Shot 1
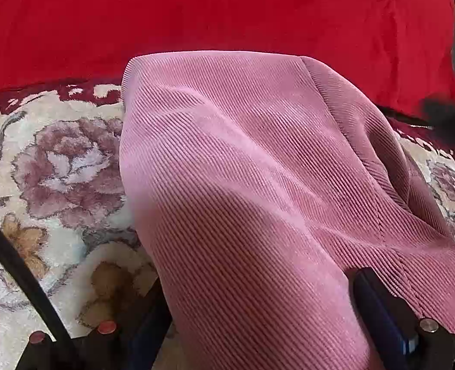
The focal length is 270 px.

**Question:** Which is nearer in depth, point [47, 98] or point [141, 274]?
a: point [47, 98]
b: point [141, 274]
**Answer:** b

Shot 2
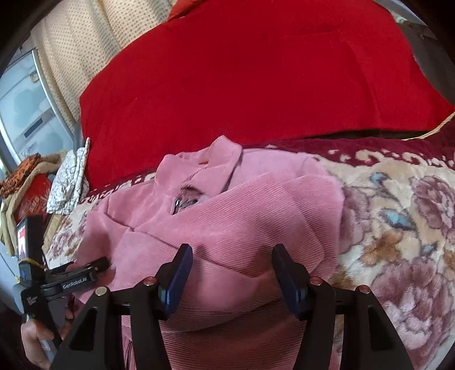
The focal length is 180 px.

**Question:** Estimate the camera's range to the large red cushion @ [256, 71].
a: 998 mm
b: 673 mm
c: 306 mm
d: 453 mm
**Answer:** c

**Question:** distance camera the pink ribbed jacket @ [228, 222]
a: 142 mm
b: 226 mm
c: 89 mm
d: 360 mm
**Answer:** a

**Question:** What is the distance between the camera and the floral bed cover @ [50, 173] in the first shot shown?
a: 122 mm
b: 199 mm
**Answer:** b

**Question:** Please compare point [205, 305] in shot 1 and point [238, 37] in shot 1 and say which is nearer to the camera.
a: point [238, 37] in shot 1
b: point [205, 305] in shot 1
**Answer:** b

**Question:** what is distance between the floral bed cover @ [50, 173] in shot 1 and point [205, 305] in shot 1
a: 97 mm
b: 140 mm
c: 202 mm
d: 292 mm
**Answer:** c

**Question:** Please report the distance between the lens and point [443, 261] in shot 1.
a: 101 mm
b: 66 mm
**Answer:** a

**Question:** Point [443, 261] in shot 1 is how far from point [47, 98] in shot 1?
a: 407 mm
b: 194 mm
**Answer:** a

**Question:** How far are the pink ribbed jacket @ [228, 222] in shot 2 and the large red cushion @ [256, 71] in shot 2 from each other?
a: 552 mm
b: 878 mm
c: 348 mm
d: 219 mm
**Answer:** c

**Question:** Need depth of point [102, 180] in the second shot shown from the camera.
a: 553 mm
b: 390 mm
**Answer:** a

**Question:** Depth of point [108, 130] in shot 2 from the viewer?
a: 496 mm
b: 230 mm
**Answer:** a

